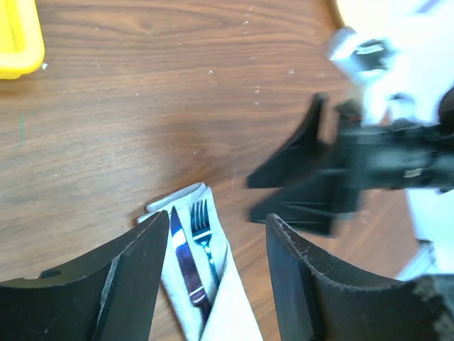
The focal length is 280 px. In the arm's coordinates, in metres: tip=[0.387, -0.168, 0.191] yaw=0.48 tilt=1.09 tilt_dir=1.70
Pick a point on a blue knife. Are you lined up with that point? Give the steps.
Blue knife: pixel (196, 290)
Where the gripper would land, going straight down: (129, 215)
Error right in the picture ≈ 0.073 m
Error up in the picture ≈ -0.084 m
Picture right, in the arm's axes = (cos(yaw), sin(yaw)) = (cos(0.48), sin(0.48)) = (0.887, 0.462)
Picture up, in the arm's axes = (-sin(yaw), cos(yaw)) = (-0.462, 0.887)
Move = error right × picture right + error up × picture up = 0.073 × (0.887, 0.462) + (-0.084) × (-0.462, 0.887) = (0.104, -0.041) m
Target = tip + move = (0.387, -0.168) + (0.104, -0.041) = (0.491, -0.209) m
Distance to move = √(0.104² + (-0.041)²) = 0.112 m
Lined up (within 0.02 m)? 0.112 ≥ 0.02, so no
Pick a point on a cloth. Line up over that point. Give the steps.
Cloth: pixel (230, 321)
Where the gripper would land, going straight down: (129, 215)
Error right in the picture ≈ 0.117 m
Error up in the picture ≈ -0.124 m
Picture right, in the arm's axes = (cos(yaw), sin(yaw)) = (cos(0.48), sin(0.48)) = (0.887, 0.462)
Picture up, in the arm's axes = (-sin(yaw), cos(yaw)) = (-0.462, 0.887)
Move = error right × picture right + error up × picture up = 0.117 × (0.887, 0.462) + (-0.124) × (-0.462, 0.887) = (0.161, -0.056) m
Target = tip + move = (0.387, -0.168) + (0.161, -0.056) = (0.548, -0.224) m
Distance to move = √(0.161² + (-0.056)²) = 0.170 m
Already lined up (within 0.02 m)? 0.170 ≥ 0.02, so no
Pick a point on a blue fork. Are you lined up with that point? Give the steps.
Blue fork: pixel (201, 229)
Where the gripper would land, going straight down: (129, 215)
Error right in the picture ≈ 0.078 m
Error up in the picture ≈ -0.016 m
Picture right, in the arm's axes = (cos(yaw), sin(yaw)) = (cos(0.48), sin(0.48)) = (0.887, 0.462)
Picture up, in the arm's axes = (-sin(yaw), cos(yaw)) = (-0.462, 0.887)
Move = error right × picture right + error up × picture up = 0.078 × (0.887, 0.462) + (-0.016) × (-0.462, 0.887) = (0.077, 0.022) m
Target = tip + move = (0.387, -0.168) + (0.077, 0.022) = (0.464, -0.146) m
Distance to move = √(0.077² + 0.022²) = 0.080 m
Lined up (within 0.02 m)? 0.080 ≥ 0.02, so no
